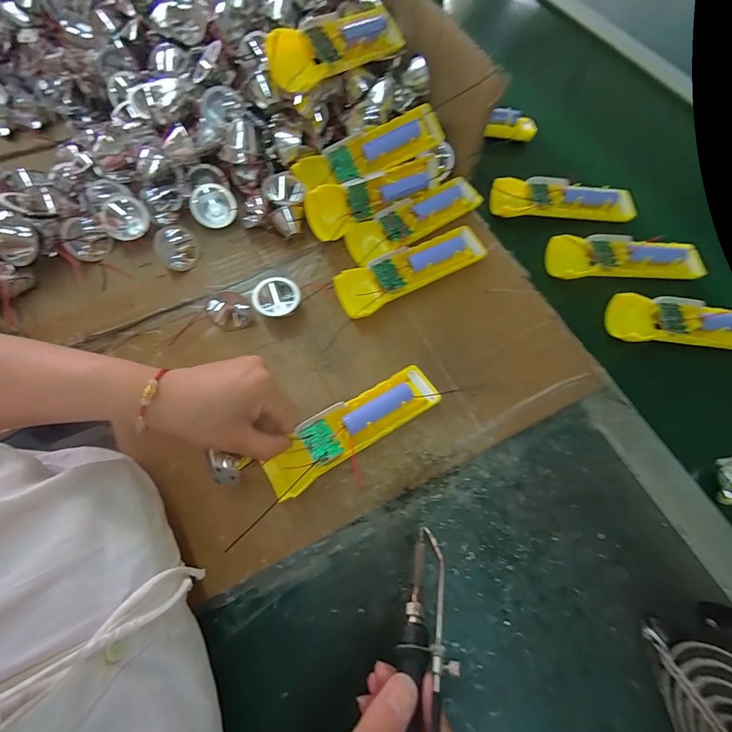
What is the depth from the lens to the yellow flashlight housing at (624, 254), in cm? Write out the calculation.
Edge pixels: (543, 259), (701, 259)
Actual size across the line of sight ≈ 17.0 cm
Size in pixels = 701 − 543 = 158 px
Focal length ≈ 360 px
Depth = focal length × actual size ÷ size in pixels = 360 × 17.0 ÷ 158 = 38.7 cm
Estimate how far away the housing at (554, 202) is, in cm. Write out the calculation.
Edge pixels: (488, 197), (634, 203)
Actual size across the line of sight ≈ 17.2 cm
Size in pixels = √((634 − 488)² + (203 − 197)²) = 146 px
Depth = focal length × actual size ÷ size in pixels = 360 × 17.2 ÷ 146 = 42.4 cm
